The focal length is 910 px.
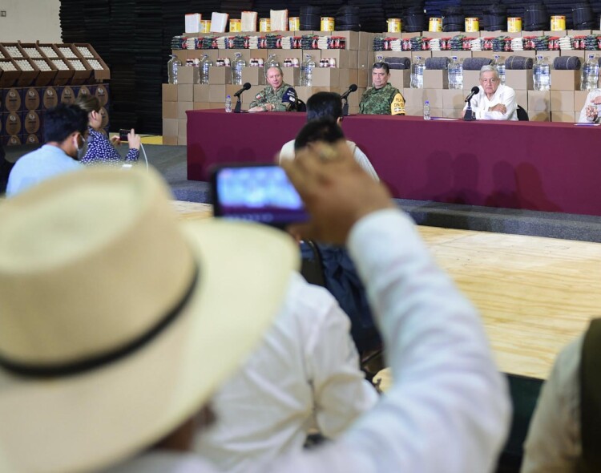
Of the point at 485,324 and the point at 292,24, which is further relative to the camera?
the point at 292,24

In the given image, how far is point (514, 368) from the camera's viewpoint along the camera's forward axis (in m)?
3.85

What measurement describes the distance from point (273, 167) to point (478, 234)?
553cm

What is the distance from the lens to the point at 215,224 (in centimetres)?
97

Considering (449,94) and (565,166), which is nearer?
(565,166)

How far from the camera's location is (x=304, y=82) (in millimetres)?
10523

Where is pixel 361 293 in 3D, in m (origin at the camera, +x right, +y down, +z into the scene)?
(0.18, 0.17, 2.77)

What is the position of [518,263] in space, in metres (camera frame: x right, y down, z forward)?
(1.39, 0.17, 5.81)

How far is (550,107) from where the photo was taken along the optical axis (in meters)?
8.88

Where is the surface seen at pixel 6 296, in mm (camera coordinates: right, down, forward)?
(-244, 50, 755)

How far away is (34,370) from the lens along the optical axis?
2.43 feet

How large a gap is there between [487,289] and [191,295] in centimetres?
452

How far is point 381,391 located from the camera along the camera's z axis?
359 cm

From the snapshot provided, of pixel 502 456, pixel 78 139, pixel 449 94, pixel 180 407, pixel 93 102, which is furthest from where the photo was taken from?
pixel 449 94

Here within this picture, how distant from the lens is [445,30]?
1011 centimetres

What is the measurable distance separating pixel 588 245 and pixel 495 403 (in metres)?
5.78

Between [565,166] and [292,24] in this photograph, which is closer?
[565,166]

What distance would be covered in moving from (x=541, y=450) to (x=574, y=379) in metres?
0.14

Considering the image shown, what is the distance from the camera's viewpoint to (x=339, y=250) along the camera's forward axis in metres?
2.76

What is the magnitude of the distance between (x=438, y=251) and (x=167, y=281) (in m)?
5.50

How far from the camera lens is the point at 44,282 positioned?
2.41ft

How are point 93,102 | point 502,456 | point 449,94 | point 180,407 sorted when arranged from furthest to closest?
point 449,94, point 93,102, point 502,456, point 180,407

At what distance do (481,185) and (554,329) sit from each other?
9.00 ft
